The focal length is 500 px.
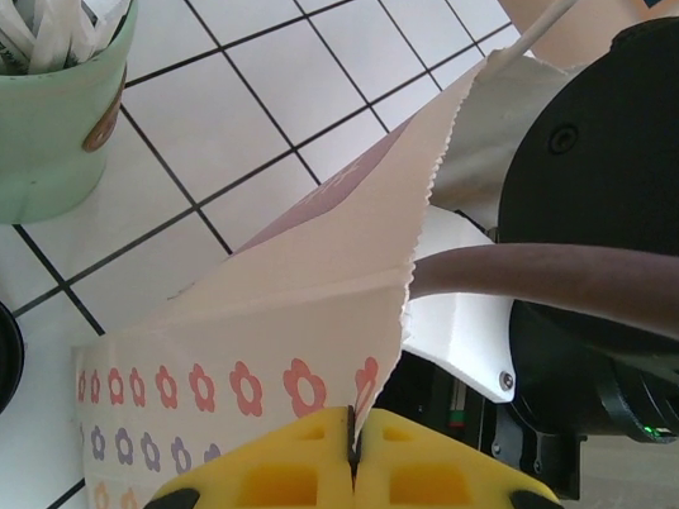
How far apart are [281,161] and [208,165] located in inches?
2.38

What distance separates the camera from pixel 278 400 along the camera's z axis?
120 millimetres

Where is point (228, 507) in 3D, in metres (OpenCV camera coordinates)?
(-0.014, 0.031, 0.061)

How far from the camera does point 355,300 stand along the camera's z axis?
9.8 centimetres

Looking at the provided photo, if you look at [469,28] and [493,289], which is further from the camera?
[469,28]

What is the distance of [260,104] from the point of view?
40.9cm

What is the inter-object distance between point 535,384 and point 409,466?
0.352 ft

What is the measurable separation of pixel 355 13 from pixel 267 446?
49.6 centimetres

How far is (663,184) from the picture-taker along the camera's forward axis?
0.08 metres

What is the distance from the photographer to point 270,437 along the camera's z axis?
0.259ft

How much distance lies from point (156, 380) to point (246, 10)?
357mm

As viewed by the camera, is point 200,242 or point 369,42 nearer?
point 200,242

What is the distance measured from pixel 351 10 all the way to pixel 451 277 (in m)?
0.47

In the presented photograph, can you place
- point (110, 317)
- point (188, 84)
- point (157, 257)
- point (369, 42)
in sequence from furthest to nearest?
point (369, 42) → point (188, 84) → point (157, 257) → point (110, 317)

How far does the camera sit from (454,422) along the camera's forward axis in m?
0.17

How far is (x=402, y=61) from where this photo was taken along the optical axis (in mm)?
506

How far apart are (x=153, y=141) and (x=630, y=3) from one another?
577 millimetres

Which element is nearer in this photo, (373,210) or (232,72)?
(373,210)

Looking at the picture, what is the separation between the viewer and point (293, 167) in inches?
16.08

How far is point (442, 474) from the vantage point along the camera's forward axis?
71 mm

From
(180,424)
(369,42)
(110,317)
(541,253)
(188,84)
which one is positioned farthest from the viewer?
(369,42)

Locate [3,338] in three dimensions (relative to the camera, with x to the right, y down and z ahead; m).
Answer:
(-0.176, 0.044, 0.263)

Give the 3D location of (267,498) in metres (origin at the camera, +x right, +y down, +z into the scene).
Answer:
(-0.011, 0.037, 0.075)
